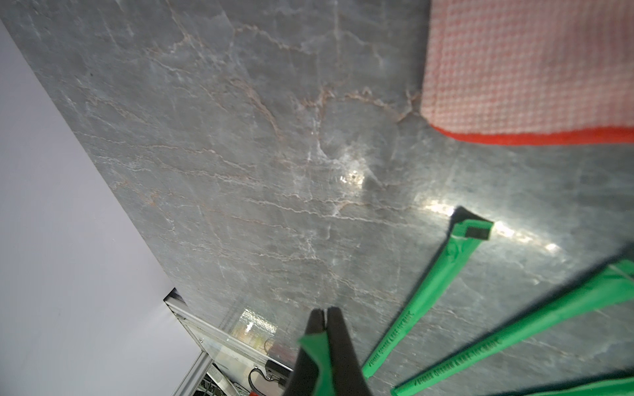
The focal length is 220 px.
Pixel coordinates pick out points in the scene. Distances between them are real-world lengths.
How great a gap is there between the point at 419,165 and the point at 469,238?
0.037 metres

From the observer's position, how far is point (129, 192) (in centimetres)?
20.3

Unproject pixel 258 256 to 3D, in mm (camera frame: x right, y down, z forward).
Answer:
(-47, 44, 179)

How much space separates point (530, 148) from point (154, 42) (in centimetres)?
15.0

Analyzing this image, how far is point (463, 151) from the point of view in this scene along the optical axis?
0.076 metres

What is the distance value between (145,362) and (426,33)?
0.609 m

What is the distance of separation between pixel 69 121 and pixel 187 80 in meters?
0.140

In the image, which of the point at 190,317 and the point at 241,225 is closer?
the point at 241,225

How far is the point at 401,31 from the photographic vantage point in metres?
0.064

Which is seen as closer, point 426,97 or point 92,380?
point 426,97

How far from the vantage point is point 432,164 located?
0.083 metres

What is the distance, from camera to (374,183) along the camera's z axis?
0.097 m

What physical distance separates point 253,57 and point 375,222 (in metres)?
0.085

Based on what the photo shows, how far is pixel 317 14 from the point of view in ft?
0.228

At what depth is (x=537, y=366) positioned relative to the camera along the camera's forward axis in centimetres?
12.7

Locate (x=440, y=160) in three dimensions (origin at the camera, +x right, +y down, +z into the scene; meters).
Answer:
(0.045, -0.013, 0.081)

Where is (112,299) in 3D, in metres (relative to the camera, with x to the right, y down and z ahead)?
(-0.294, 0.136, 0.326)

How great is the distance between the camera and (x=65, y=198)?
9.46 inches

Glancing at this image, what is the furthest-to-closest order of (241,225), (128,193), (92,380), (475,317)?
(92,380) → (128,193) → (241,225) → (475,317)

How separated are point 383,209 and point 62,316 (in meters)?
0.399

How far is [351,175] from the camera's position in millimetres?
100

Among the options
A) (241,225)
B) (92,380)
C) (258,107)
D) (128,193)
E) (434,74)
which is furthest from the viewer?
(92,380)

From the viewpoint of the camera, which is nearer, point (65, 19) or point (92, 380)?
point (65, 19)
